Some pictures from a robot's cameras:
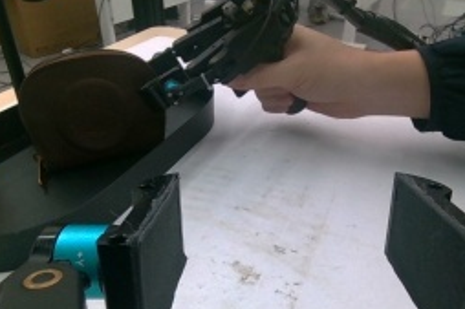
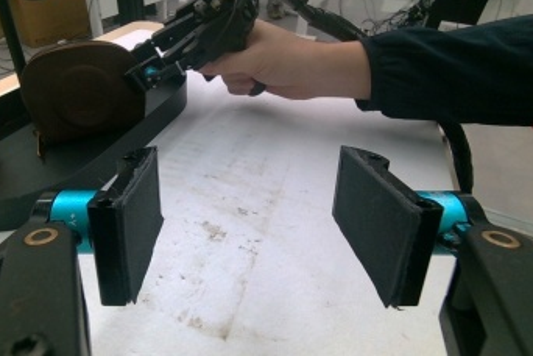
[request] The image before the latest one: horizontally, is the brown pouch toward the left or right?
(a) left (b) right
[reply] a
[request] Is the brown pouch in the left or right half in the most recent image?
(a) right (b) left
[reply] b
